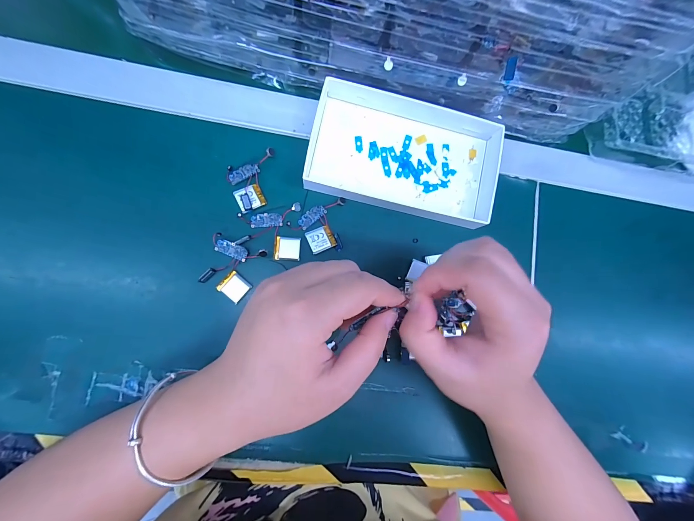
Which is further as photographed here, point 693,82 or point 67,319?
point 693,82

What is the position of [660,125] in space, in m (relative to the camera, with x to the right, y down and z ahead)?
(0.340, -0.147, 0.317)

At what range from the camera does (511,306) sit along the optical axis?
0.478 feet

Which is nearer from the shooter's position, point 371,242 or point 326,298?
point 326,298

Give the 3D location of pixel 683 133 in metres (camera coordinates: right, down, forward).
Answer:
(0.372, -0.141, 0.323)

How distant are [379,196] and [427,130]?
0.086m

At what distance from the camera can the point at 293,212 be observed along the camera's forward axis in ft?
0.889

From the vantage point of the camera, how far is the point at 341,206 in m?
0.278

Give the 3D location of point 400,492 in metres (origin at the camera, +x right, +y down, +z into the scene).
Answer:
(0.053, 0.231, 0.291)

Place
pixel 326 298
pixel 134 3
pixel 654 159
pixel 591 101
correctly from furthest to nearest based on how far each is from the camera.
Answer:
1. pixel 654 159
2. pixel 591 101
3. pixel 134 3
4. pixel 326 298

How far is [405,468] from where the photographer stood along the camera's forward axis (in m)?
0.259

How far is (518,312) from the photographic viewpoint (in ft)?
0.475

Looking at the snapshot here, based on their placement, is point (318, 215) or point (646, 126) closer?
point (318, 215)

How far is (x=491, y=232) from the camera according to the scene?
1.069 ft

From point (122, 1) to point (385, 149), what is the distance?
243 millimetres

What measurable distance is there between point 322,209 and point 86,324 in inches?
8.56

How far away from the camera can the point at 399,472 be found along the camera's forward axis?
0.259 meters

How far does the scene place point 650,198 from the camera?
1.080 ft

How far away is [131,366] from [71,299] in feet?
0.241

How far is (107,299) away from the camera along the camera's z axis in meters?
0.244

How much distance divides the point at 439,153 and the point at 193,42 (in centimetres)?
24.9

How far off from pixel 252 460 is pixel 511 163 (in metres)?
0.380

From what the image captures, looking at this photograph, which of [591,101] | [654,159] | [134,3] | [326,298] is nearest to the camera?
[326,298]
